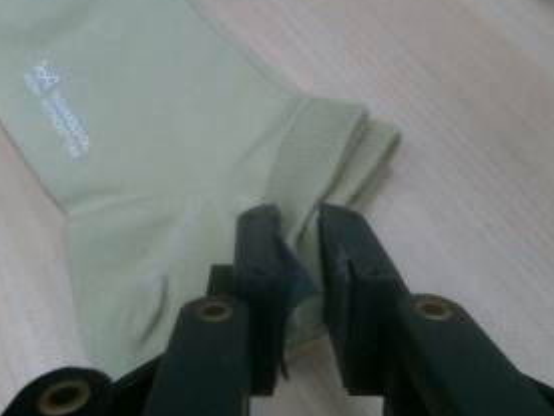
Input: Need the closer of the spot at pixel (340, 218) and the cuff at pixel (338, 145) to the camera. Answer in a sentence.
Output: Between the spot at pixel (340, 218) and the cuff at pixel (338, 145), the one that comes first in depth is the spot at pixel (340, 218).
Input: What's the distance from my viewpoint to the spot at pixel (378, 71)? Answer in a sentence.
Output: The spot at pixel (378, 71) appears at a camera distance of 14.6 cm.
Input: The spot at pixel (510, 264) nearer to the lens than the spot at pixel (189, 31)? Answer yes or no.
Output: Yes
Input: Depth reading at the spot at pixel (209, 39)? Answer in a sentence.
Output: The z-distance from the camera to the spot at pixel (209, 39) is 15.6 cm.
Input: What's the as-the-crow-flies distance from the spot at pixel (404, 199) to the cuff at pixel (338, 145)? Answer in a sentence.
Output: Measured point to point, the spot at pixel (404, 199) and the cuff at pixel (338, 145) are 3.0 cm apart.
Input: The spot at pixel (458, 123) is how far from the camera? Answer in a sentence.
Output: Seen from the camera, the spot at pixel (458, 123) lies at a depth of 13.6 cm.
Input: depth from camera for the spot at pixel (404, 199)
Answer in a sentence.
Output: In this image, the depth of the spot at pixel (404, 199) is roughly 12.9 cm.
